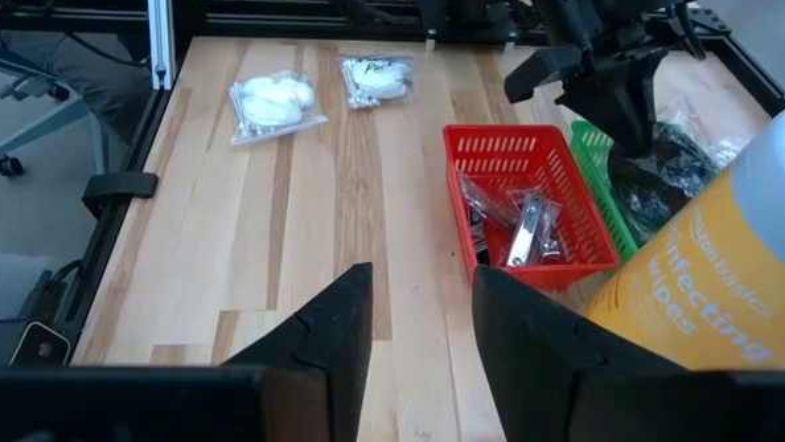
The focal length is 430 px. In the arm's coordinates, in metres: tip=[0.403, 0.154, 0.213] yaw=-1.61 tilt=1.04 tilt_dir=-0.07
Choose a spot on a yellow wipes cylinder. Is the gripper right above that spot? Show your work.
Yellow wipes cylinder: pixel (703, 298)
Going straight down, the gripper lands: below the image
Offset right in the image ≈ 0.149 m
Offset up in the image ≈ 0.040 m
Image right, in the arm's axes = (cos(yaw), sin(yaw)) = (cos(-1.61), sin(-1.61)) = (-0.039, -0.999)
Image up, in the arm's axes = (-sin(yaw), cos(yaw)) = (0.999, -0.039)
Move = offset right * image right + offset up * image up = 0.149 * (-0.039, -0.999) + 0.040 * (0.999, -0.039) = (0.034, -0.150) m
Target = tip + move = (0.403, 0.154) + (0.034, -0.150) = (0.437, 0.004) m
Distance to move = sqrt(0.034^2 + (-0.150)^2) = 0.154 m
Lined up (within 0.02 m)? 0.154 >= 0.02, so no
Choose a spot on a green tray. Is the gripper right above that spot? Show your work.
Green tray: pixel (591, 143)
Going straight down, the gripper lands: below the image
Offset right in the image ≈ 0.203 m
Offset up in the image ≈ 0.259 m
Image right, in the arm's axes = (cos(yaw), sin(yaw)) = (cos(-1.61), sin(-1.61)) = (-0.039, -0.999)
Image up, in the arm's axes = (-sin(yaw), cos(yaw)) = (0.999, -0.039)
Move = offset right * image right + offset up * image up = 0.203 * (-0.039, -0.999) + 0.259 * (0.999, -0.039) = (0.251, -0.213) m
Target = tip + move = (0.403, 0.154) + (0.251, -0.213) = (0.654, -0.059) m
Distance to move = sqrt(0.251^2 + (-0.213)^2) = 0.329 m
Lined up (within 0.02 m)? 0.329 >= 0.02, so no
